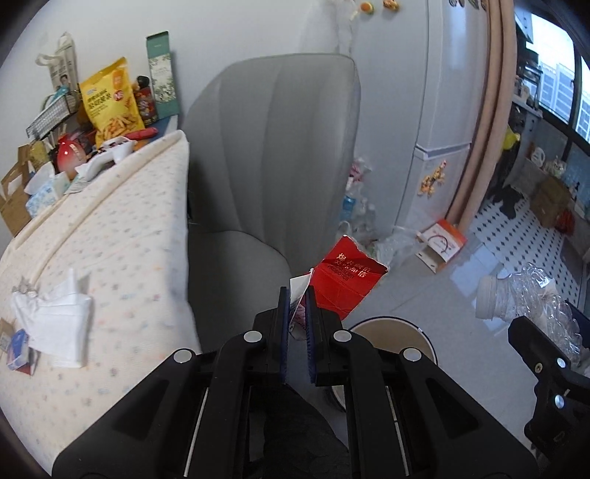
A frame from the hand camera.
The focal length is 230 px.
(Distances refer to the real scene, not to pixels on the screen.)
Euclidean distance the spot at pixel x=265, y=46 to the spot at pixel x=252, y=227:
0.769 m.
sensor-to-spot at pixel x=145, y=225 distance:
0.230 m.
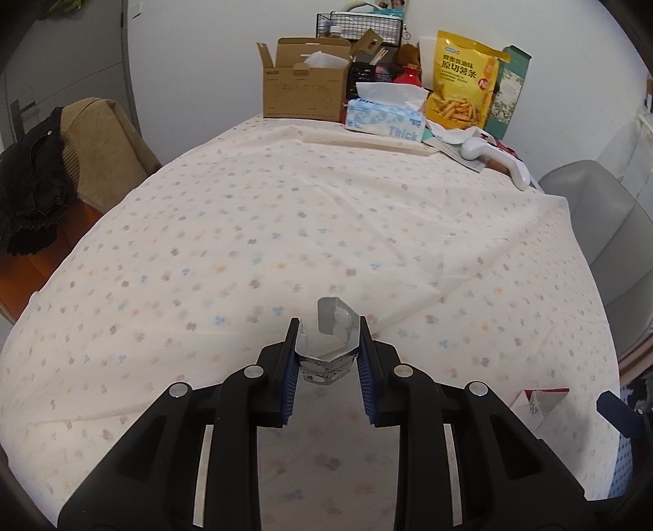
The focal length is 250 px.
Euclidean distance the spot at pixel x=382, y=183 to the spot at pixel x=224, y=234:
0.176 m.
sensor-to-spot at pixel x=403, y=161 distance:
0.343 m.
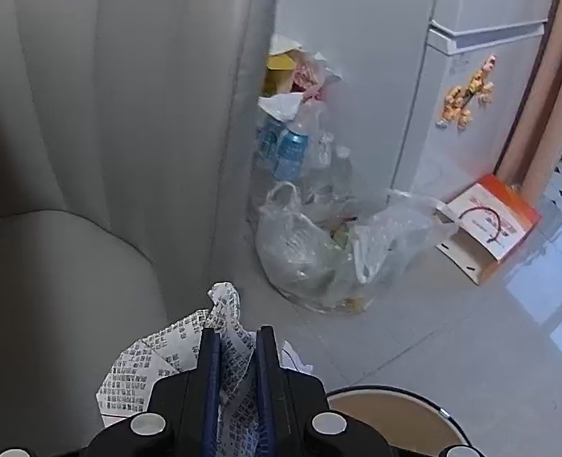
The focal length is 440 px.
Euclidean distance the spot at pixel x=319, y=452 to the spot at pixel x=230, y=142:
0.216 m.
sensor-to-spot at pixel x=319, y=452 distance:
0.071 m.
